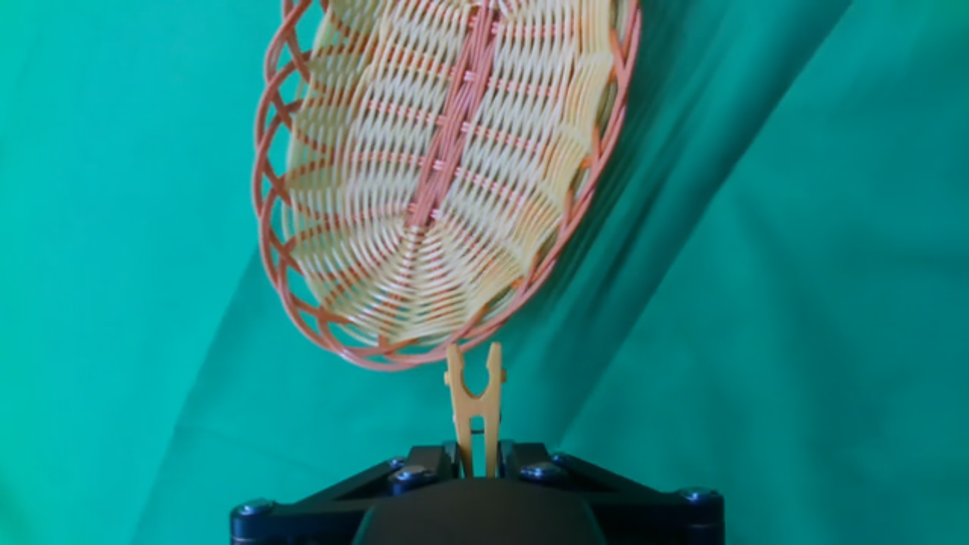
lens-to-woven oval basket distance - 30.6 centimetres
